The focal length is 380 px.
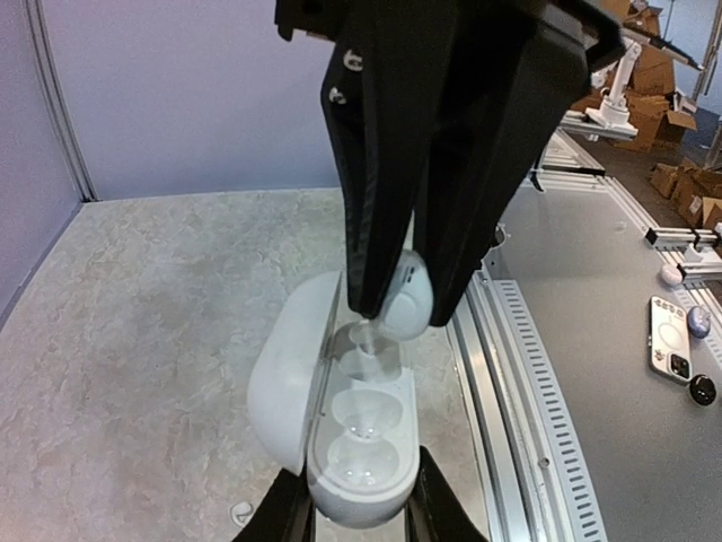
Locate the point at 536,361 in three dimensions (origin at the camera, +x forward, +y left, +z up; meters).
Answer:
(0.443, -0.227, -0.122)

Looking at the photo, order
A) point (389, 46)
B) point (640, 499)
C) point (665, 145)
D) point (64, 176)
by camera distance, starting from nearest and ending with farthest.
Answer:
point (389, 46) < point (640, 499) < point (64, 176) < point (665, 145)

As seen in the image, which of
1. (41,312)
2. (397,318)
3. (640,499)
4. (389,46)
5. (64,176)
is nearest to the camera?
(389,46)

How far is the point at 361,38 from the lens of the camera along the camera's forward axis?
7.2 cm

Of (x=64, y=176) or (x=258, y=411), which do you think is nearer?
(x=258, y=411)

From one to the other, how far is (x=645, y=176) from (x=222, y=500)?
3.65 m

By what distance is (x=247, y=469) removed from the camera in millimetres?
342

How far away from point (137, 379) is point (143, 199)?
0.44m

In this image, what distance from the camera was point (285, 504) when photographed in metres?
0.07

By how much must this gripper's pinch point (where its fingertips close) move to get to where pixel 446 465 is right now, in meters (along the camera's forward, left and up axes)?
(0.258, -0.090, -0.152)

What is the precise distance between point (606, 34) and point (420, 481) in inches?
5.20

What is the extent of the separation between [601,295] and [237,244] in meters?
0.59

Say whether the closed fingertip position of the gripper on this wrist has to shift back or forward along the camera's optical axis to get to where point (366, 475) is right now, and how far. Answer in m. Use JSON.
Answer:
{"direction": "back", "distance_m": 0.023}

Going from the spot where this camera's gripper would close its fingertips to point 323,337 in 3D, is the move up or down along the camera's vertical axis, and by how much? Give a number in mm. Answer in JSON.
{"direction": "up", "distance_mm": 37}

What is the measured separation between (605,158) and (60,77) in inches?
141.29

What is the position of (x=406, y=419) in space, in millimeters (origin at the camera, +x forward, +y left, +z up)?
(83, -11, -35)

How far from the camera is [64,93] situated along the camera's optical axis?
0.59m

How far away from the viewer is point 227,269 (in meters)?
0.56

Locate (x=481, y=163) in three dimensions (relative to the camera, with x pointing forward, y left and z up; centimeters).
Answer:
(8.3, -2.8, 2.3)

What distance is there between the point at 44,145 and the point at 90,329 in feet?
1.48

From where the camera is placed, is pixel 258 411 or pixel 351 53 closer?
pixel 258 411

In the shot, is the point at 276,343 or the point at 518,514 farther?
the point at 518,514

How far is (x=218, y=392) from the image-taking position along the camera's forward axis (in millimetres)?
407

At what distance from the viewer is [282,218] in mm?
654

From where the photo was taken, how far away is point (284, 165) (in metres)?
0.76

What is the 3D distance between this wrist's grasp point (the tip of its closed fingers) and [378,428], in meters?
0.02

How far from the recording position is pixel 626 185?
2443mm
